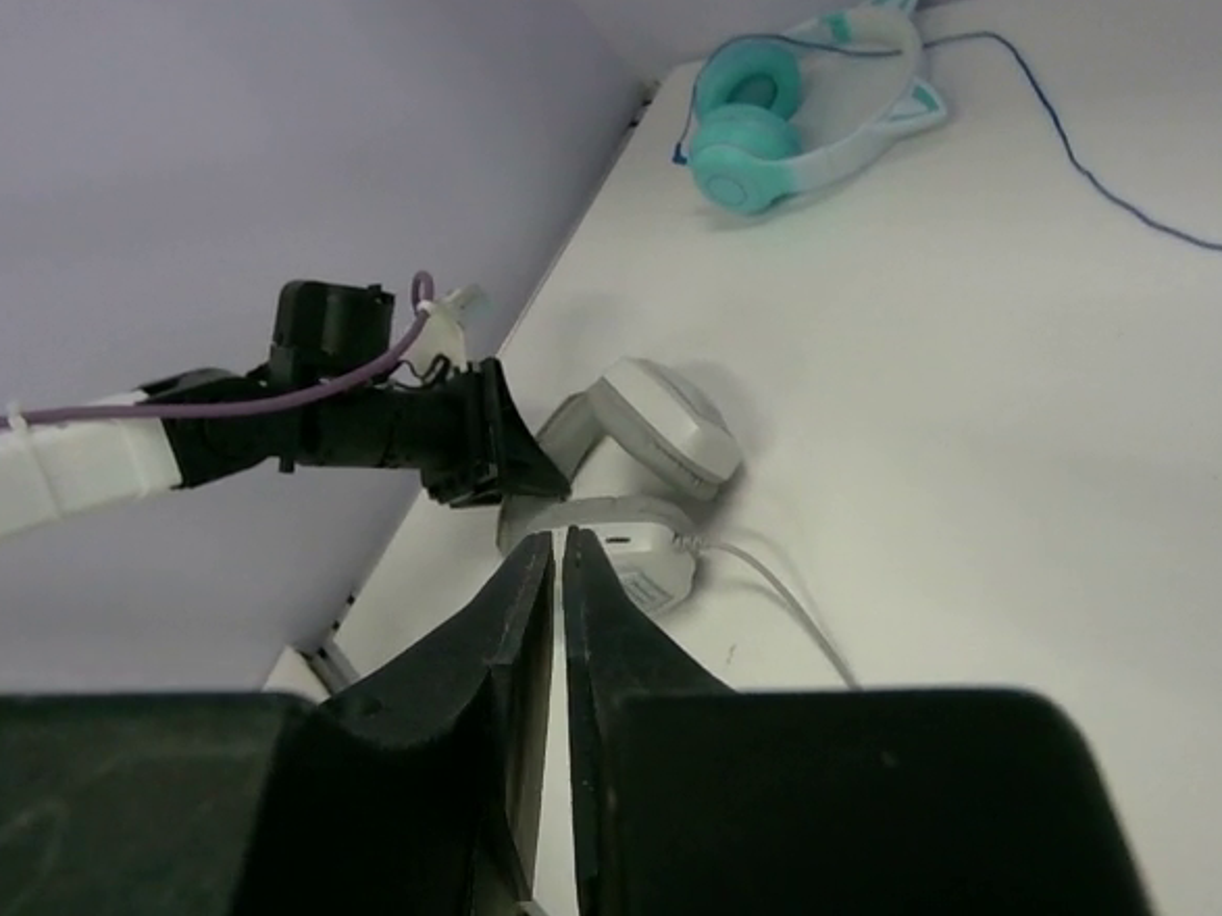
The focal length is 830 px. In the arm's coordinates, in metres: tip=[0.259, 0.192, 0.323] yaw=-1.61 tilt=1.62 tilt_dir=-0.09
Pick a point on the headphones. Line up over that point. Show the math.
Headphones: pixel (642, 404)
Where the gripper would land: (1086, 896)
Error right in the image ≈ -0.118 m
Error up in the image ≈ 0.276 m
Image right, in the arm's axes = (cos(yaw), sin(yaw)) = (cos(-1.61), sin(-1.61)) = (-0.039, -0.999)
Image up, in the arm's axes = (-sin(yaw), cos(yaw)) = (0.999, -0.039)
Move = error right × image right + error up × image up = -0.118 × (-0.039, -0.999) + 0.276 × (0.999, -0.039) = (0.280, 0.107) m
Goal = tip + move = (0.259, 0.192) + (0.280, 0.107) = (0.539, 0.299) m
Distance to move = √(0.280² + 0.107²) = 0.300 m
Lined up before the move (within 0.02 m)? 0.300 ≥ 0.02, so no
